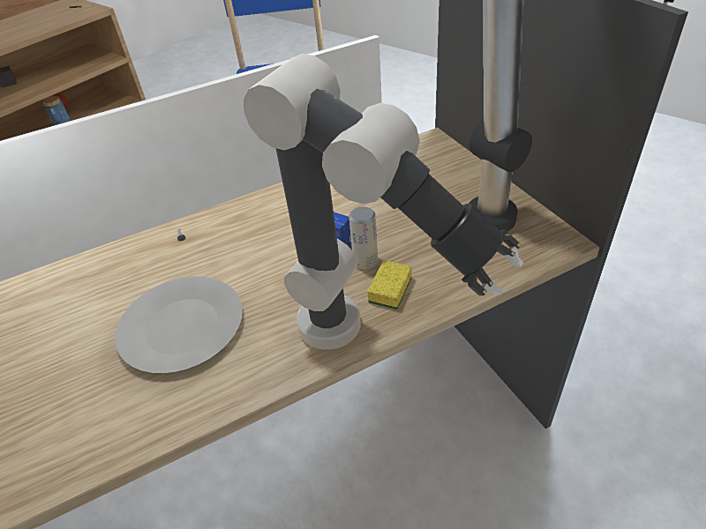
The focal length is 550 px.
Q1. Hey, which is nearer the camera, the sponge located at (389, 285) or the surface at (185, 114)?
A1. The sponge located at (389, 285)

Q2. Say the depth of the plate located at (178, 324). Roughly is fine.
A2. 109 centimetres

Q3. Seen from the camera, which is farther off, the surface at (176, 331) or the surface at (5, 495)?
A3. The surface at (176, 331)

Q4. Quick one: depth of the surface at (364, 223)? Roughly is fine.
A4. 107 centimetres

